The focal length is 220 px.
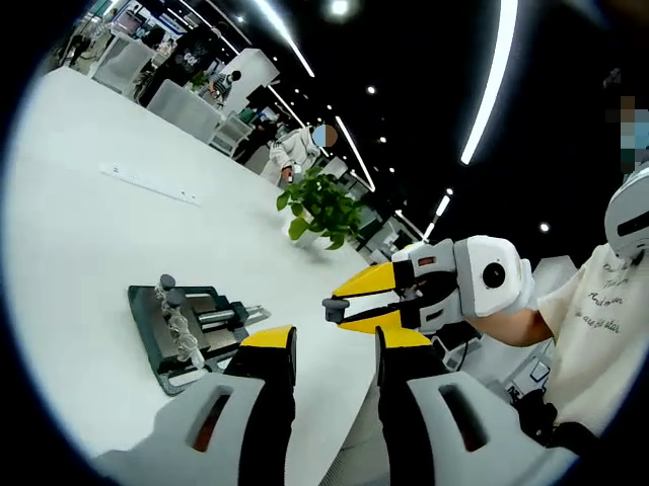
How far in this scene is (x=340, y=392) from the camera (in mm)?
315

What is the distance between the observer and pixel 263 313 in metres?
0.35

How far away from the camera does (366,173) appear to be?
567.4cm

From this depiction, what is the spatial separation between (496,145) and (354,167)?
417.2 cm

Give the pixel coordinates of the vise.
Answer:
(153,340)

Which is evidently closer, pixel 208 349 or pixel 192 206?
pixel 208 349

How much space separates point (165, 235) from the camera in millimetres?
290

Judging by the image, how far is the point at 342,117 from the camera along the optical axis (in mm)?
4914

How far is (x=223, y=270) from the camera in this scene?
364 millimetres

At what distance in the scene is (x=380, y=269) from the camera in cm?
15.4

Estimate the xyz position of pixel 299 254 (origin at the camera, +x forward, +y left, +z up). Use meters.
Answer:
(0.775, 0.121, -0.072)

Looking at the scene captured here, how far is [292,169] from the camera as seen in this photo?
5.104 ft

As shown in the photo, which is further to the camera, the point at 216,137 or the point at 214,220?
the point at 216,137

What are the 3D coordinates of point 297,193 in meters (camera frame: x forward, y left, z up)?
(0.770, 0.129, 0.151)

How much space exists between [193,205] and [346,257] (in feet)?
3.39

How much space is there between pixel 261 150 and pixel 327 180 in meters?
3.92

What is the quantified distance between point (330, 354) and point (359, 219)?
1.786 feet

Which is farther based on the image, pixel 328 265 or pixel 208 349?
pixel 328 265
